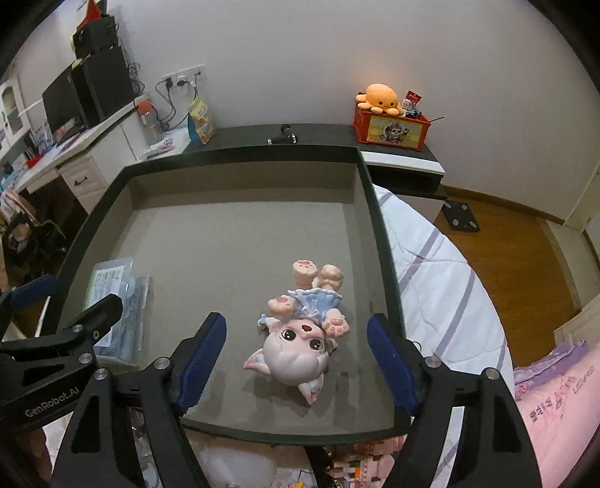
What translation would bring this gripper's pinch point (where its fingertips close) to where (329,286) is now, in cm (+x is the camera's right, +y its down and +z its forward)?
(2.0, -1.8, 1.1)

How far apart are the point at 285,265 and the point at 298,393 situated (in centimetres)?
10.3

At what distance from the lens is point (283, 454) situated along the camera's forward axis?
0.364ft

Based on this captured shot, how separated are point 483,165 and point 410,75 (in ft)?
2.653

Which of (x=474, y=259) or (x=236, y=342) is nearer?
(x=236, y=342)

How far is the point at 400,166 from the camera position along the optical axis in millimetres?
818

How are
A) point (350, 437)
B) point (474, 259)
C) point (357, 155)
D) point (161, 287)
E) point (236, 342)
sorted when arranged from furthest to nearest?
point (474, 259), point (357, 155), point (161, 287), point (236, 342), point (350, 437)

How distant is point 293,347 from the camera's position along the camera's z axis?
0.119 metres

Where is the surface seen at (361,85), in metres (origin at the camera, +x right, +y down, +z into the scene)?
(0.316, -0.818, 0.848)

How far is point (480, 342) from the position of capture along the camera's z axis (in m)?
0.141

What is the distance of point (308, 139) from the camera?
36.31 inches

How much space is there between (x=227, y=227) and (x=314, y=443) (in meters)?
0.194

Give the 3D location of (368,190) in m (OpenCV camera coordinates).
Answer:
(0.059, -0.054, 0.174)

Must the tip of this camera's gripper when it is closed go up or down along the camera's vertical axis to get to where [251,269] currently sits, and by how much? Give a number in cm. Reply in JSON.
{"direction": "up", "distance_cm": 2.6}

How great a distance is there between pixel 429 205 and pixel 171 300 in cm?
110.2

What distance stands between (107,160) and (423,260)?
1.151 metres

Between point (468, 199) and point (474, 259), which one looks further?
point (468, 199)

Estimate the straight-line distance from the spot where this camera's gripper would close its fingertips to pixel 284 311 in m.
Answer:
0.011

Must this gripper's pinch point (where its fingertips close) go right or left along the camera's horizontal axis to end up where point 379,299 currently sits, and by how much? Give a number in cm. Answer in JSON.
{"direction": "right", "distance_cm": 5.5}

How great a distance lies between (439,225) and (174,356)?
55.01 inches

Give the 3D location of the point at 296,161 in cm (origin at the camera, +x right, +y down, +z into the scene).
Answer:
(0.1, -9.6, 21.9)

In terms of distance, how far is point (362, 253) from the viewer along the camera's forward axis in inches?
7.48

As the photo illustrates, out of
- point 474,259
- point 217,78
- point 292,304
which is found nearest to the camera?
point 292,304

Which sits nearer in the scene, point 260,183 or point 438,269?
point 438,269

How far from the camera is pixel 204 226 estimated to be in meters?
0.221

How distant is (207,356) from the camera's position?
0.087 meters

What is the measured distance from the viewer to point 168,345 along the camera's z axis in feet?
0.497
